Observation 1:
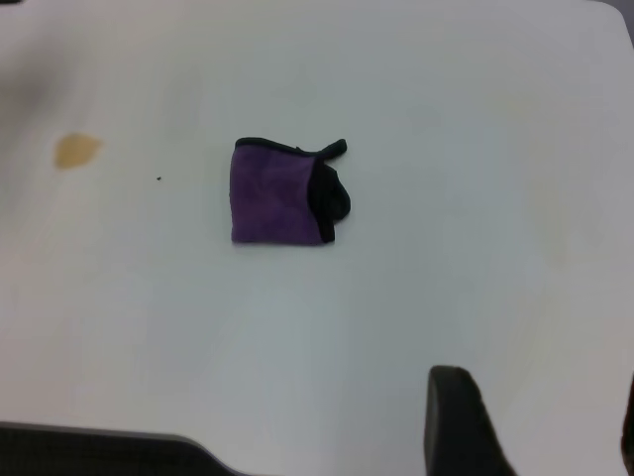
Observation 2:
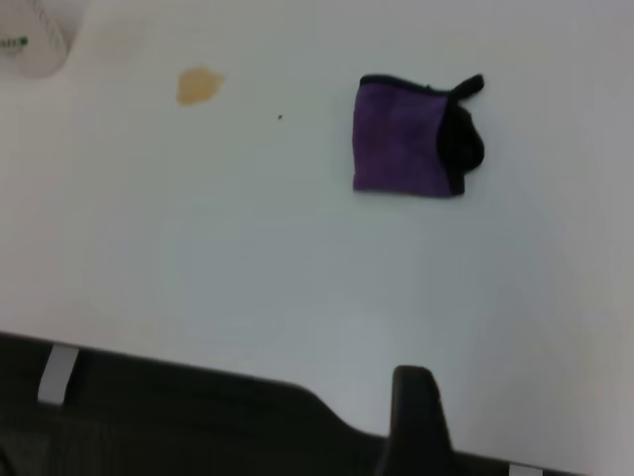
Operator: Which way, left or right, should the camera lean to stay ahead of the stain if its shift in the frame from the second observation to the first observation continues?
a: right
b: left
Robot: b
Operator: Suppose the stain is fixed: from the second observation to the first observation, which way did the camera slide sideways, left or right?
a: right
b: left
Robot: a
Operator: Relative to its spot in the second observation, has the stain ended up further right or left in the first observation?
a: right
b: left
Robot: b
